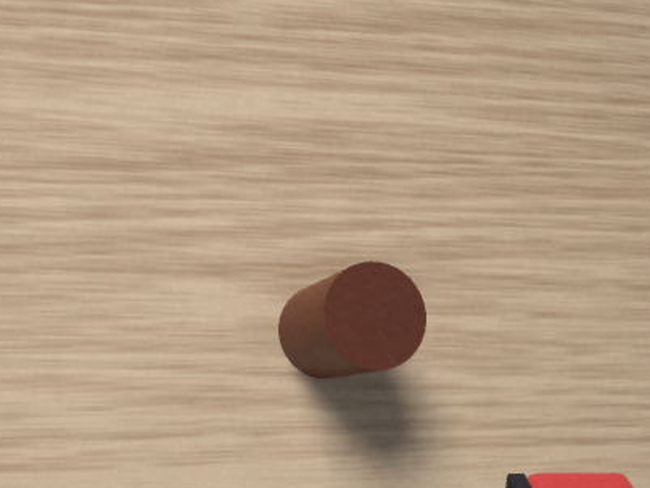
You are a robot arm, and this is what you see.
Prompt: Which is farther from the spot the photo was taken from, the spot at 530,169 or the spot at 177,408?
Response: spot at 530,169

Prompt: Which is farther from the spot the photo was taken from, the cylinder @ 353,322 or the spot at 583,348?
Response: spot at 583,348

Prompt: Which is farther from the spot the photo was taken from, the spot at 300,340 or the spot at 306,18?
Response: spot at 306,18

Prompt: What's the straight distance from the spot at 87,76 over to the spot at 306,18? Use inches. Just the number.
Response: 2.3

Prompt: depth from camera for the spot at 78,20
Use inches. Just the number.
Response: 8.3

